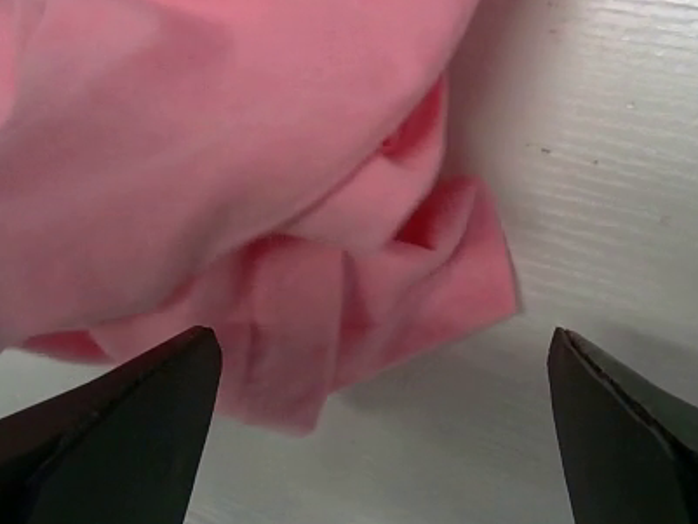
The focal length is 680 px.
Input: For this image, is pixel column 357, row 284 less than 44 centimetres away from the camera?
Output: Yes
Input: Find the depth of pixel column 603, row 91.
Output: 17.1 centimetres
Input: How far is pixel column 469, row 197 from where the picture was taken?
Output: 18.7 centimetres
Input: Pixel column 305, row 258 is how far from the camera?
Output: 17.4 centimetres
